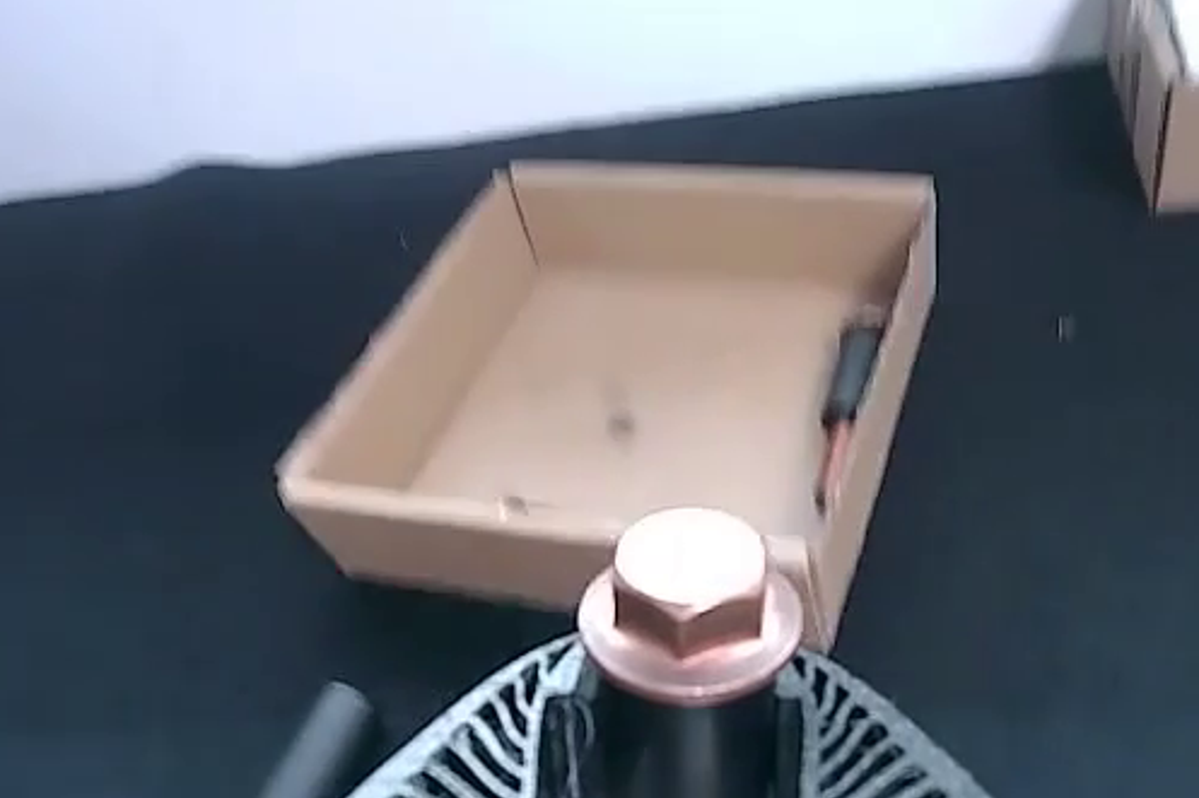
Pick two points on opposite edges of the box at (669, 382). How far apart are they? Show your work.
Physical size ≈ 17.2 cm
Endpoints: (372, 339), (895, 415)
Apparent size = √((895 - 372)² + (415 - 339)²) = 528 px
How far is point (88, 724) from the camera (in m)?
0.34
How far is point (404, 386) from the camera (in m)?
0.36
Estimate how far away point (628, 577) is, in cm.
11.3
